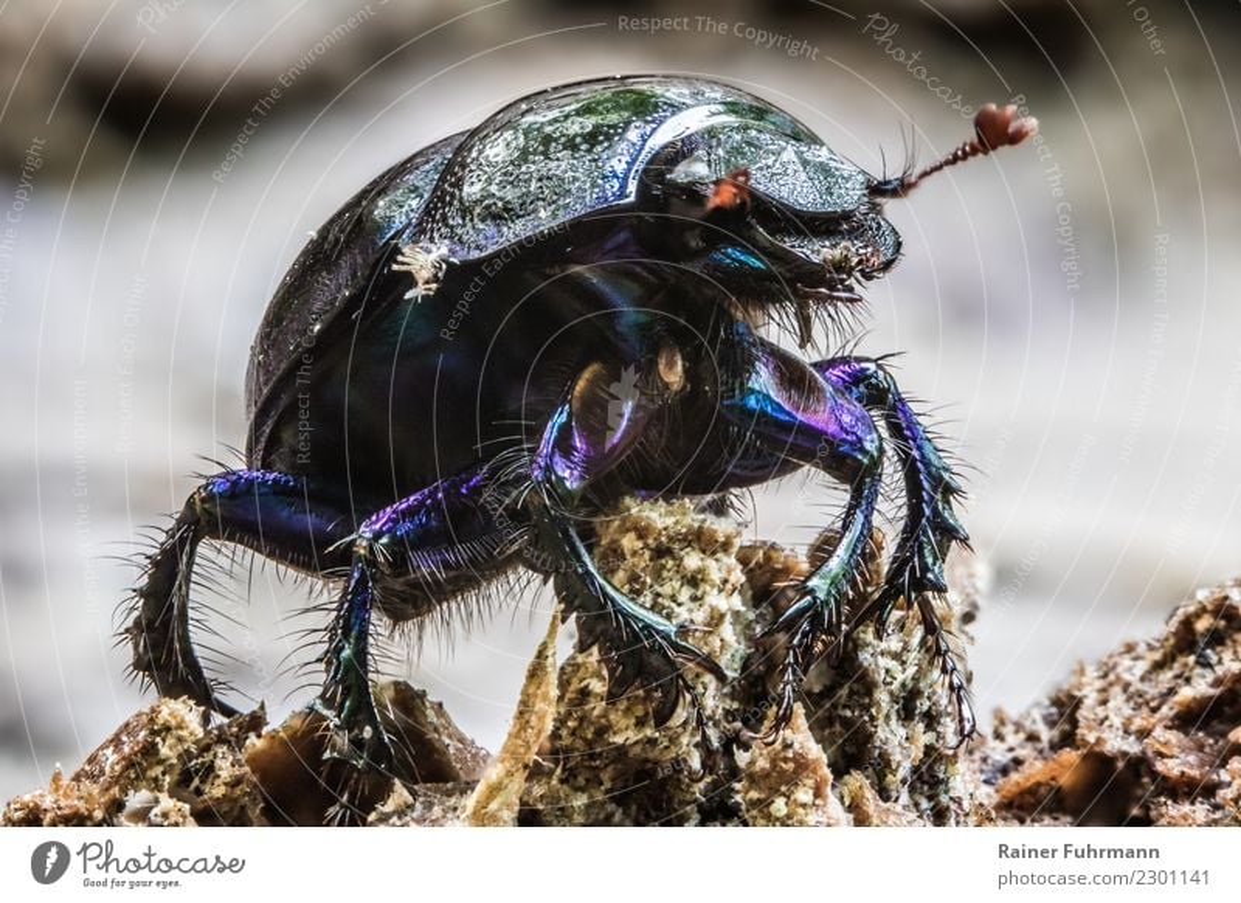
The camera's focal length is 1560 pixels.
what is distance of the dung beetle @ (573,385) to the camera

Approximately 0.03m

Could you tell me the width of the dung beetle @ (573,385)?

Approximately 0.01m

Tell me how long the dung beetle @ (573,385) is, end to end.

Approximately 0.02m

